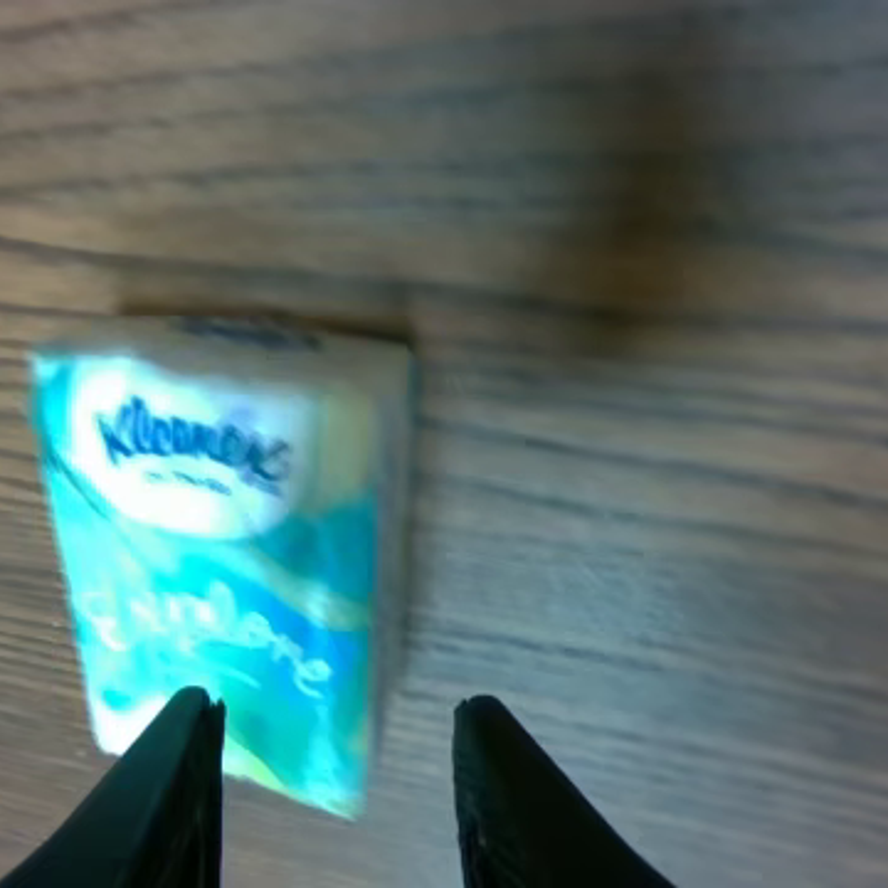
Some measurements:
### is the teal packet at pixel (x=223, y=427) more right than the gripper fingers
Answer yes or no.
no

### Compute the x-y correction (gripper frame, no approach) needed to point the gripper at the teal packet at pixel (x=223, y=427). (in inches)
0.7 in to the left, then 1.1 in up

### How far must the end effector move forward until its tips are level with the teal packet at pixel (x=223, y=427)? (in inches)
1.0 in

